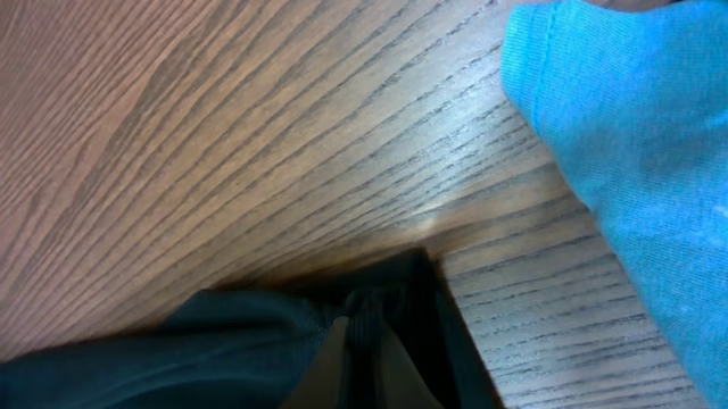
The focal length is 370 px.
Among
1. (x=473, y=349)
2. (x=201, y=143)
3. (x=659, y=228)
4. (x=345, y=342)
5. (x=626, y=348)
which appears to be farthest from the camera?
(x=201, y=143)

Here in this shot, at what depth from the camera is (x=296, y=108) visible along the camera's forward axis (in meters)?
0.16

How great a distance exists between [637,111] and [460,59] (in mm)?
55

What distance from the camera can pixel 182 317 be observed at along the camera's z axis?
219 millimetres

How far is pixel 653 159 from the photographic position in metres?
0.10

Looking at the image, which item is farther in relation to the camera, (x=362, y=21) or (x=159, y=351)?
(x=159, y=351)

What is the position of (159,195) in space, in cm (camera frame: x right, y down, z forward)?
(-11.2, -0.4, 20.4)

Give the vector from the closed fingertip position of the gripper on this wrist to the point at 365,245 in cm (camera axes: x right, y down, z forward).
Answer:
(0.2, -1.6, 6.5)

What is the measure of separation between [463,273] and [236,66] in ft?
0.43

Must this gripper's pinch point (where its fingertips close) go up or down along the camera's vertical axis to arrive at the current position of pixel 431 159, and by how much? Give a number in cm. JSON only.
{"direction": "up", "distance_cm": 5.1}

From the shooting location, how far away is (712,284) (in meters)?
0.10

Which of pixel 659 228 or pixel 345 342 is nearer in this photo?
pixel 345 342

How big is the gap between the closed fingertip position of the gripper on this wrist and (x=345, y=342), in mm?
19

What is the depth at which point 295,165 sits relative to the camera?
164mm

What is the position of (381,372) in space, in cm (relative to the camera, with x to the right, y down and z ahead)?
(0.4, 2.9, 6.4)

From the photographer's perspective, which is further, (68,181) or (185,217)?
(68,181)

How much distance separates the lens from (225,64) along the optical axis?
0.544ft

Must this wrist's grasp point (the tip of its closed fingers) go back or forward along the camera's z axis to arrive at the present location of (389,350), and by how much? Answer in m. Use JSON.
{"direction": "back", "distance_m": 0.023}

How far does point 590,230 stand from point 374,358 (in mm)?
94

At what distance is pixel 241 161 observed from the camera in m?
0.17

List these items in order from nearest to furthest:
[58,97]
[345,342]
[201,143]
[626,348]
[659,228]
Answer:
[345,342] < [659,228] < [626,348] < [201,143] < [58,97]

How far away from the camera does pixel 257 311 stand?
0.614ft

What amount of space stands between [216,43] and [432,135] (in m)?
0.11

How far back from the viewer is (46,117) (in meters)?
0.23

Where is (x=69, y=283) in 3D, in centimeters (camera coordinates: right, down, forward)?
(-21.0, 5.8, 26.3)

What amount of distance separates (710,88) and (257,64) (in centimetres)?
15.1

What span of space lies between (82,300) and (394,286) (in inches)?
9.59
